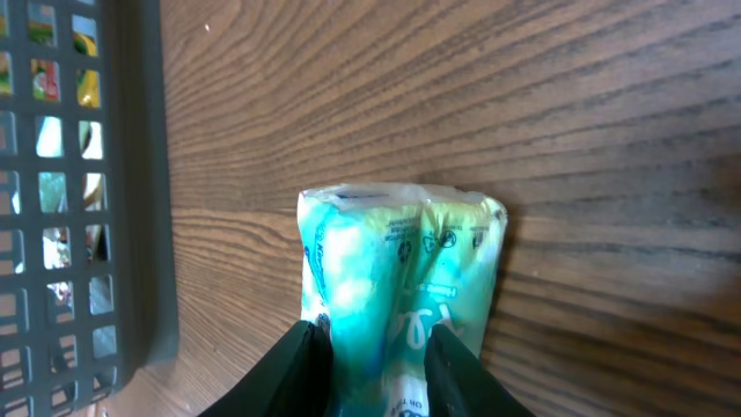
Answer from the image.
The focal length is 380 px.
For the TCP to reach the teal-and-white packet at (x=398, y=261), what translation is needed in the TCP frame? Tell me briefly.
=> Approximately 0.7 centimetres to the right, 2.6 centimetres up and 0.2 centimetres back.
